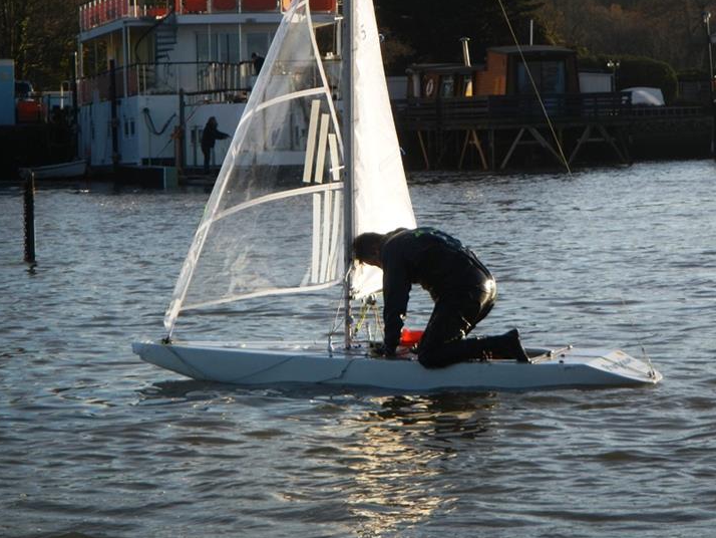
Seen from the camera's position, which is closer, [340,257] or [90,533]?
[90,533]

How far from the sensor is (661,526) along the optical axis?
28.2 feet

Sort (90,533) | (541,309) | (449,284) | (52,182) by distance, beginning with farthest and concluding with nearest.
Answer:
(52,182), (541,309), (449,284), (90,533)

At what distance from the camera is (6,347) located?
1612 centimetres

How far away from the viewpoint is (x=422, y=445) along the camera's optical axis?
1080cm

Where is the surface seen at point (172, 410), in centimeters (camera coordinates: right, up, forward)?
(-139, -106, 1226)

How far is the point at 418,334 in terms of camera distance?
13018 mm

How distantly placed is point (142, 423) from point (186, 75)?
41.6m

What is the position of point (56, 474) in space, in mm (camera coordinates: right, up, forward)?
(-1886, -1283, 10202)

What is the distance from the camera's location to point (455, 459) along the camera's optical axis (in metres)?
10.4

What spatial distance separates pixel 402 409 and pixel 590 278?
10.3 meters

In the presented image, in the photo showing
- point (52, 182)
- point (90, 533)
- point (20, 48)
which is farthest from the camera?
point (20, 48)

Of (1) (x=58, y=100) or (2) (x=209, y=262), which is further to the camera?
(1) (x=58, y=100)

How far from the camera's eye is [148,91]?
171ft

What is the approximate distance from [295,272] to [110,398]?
69.5 inches

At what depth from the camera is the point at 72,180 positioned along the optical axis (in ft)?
190

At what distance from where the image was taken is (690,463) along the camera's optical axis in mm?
10102

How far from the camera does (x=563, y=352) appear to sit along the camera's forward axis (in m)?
12.8

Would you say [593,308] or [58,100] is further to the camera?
[58,100]

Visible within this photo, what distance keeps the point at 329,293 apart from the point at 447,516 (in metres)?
11.8

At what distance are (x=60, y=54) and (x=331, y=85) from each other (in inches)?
2468

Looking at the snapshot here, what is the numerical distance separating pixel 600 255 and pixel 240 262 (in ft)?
43.9

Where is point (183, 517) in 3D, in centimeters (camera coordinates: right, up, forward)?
(-97, -138, 904)
